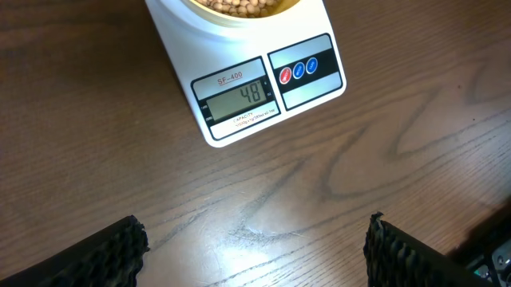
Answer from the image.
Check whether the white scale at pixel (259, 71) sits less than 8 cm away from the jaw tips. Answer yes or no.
No.

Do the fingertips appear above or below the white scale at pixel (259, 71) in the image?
Below.

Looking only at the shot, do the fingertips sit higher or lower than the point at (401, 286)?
Higher.

